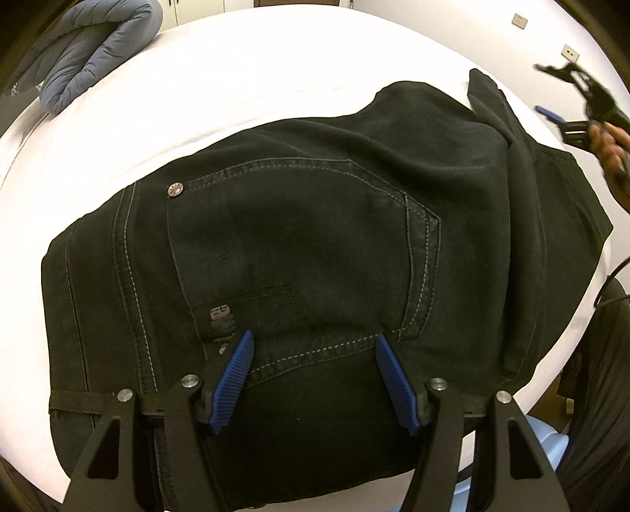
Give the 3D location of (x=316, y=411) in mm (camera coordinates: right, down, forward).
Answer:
(-1, 68, 105)

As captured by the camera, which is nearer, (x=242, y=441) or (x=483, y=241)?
(x=242, y=441)

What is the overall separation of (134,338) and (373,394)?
0.433ft

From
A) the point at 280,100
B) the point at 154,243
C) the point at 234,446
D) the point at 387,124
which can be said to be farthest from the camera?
the point at 280,100

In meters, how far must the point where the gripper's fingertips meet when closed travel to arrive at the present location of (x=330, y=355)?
0.017

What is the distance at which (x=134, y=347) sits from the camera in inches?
3.99

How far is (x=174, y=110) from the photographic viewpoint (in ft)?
0.697

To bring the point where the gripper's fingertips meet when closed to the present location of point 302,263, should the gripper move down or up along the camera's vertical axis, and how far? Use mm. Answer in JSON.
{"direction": "up", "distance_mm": 39}

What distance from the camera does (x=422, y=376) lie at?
80 mm

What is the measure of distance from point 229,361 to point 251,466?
64 millimetres

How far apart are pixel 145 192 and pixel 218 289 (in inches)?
3.56

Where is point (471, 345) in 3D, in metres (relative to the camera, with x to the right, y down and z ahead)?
(0.093, 0.045, 0.124)

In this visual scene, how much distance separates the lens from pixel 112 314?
0.338 feet

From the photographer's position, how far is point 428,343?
123 millimetres

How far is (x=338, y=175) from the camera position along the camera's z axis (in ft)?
0.449

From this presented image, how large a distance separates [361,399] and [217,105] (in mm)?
312

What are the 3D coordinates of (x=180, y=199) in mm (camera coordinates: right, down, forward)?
(-84, -44, 125)

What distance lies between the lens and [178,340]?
0.109 m

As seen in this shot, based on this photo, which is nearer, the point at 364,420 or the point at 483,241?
the point at 364,420

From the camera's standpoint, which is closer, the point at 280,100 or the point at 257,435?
the point at 257,435

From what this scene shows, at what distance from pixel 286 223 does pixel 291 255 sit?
0.056 feet

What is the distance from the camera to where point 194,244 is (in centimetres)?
12.2

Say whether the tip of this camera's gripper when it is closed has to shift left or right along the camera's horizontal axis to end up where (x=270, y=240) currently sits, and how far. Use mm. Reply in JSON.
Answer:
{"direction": "left", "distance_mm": 26}

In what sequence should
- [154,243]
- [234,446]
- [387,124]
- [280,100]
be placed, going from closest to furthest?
[234,446], [154,243], [387,124], [280,100]

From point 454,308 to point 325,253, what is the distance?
85 millimetres

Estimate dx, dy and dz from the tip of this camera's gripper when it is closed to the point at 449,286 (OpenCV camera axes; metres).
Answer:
(0.079, -0.026, 0.002)

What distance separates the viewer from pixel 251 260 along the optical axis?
12.4cm
